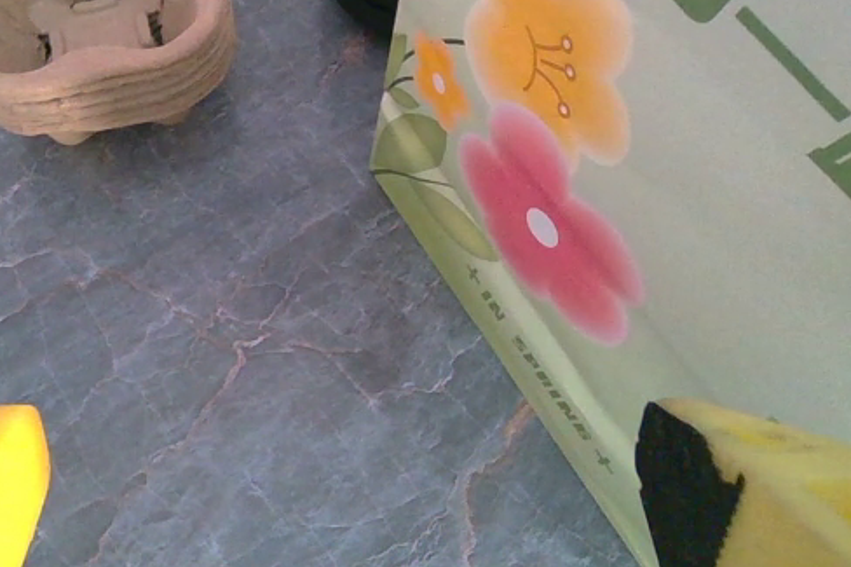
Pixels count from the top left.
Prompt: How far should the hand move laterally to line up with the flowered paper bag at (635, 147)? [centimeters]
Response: 5.6 cm to the right

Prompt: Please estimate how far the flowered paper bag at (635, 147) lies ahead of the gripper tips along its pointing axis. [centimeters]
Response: approximately 5.1 cm

